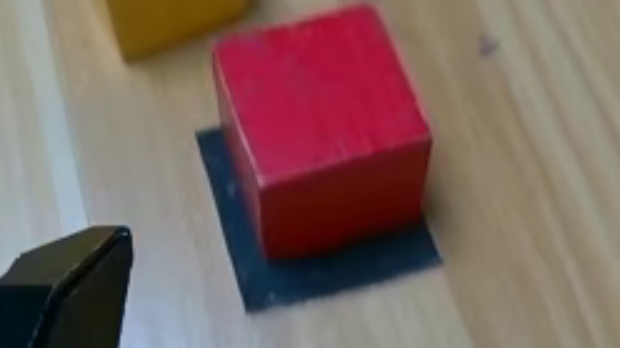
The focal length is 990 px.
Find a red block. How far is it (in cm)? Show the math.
Position in the image: (318, 126)
Endpoints: (297, 21), (357, 238)
Size in the image = √((357 - 297)² + (238 - 21)²) = 225 px
Actual size ≈ 5.3 cm
Depth = focal length · actual size / size in the image = 990 · 5.3 / 225 = 23.3 cm
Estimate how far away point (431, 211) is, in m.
0.25
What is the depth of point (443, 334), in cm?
23.3
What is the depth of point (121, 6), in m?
0.25
